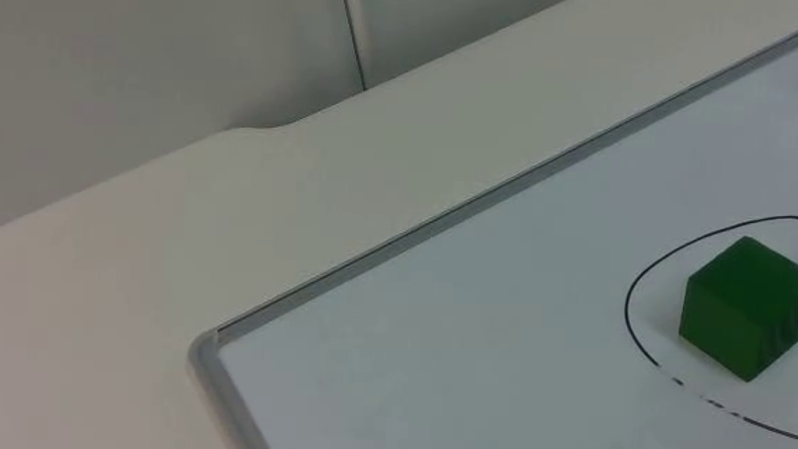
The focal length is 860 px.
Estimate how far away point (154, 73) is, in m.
0.657
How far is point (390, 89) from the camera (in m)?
0.724
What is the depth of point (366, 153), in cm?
66.8
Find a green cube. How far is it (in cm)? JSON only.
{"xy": [749, 302], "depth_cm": 45.3}
